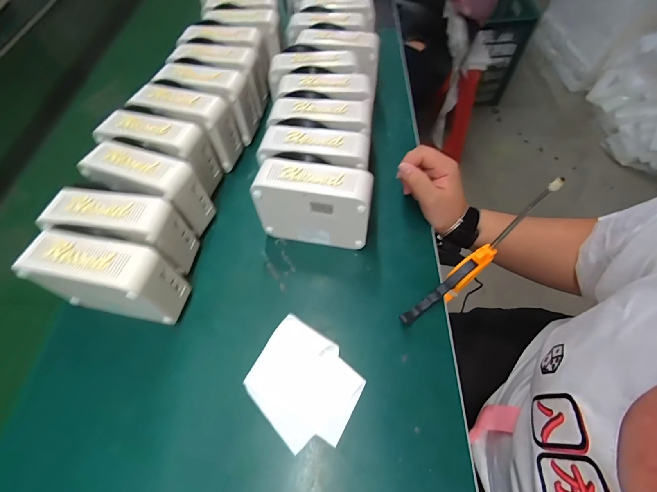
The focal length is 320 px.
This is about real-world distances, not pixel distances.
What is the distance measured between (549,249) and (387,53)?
430 millimetres

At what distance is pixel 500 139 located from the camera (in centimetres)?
142.0

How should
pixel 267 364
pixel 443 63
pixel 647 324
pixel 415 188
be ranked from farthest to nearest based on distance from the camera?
pixel 443 63 → pixel 415 188 → pixel 267 364 → pixel 647 324

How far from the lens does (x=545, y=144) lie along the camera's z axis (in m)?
1.372

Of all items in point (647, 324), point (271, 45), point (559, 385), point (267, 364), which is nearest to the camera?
point (647, 324)

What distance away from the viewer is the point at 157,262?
0.300 meters

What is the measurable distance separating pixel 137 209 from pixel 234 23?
368mm

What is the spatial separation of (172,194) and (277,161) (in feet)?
0.382

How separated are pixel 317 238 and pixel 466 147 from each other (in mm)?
1302

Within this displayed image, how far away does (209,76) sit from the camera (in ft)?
1.406

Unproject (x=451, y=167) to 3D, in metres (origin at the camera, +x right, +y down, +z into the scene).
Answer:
(0.147, -0.095, 0.377)

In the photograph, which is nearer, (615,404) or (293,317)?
(615,404)

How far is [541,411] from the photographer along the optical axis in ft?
0.890

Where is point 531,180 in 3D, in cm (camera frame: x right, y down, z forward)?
(87.8, -28.4, 135.8)

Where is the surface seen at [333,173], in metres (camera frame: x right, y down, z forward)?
(0.005, -0.076, 0.331)

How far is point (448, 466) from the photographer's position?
11.06 inches

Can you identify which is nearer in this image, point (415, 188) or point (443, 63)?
point (415, 188)

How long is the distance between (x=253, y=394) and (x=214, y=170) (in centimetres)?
28.8

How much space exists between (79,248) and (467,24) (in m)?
1.076

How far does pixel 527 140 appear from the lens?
1400 mm

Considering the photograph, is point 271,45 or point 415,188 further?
point 271,45

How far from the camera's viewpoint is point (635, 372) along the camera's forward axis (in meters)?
0.211

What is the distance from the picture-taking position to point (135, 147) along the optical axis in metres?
0.363
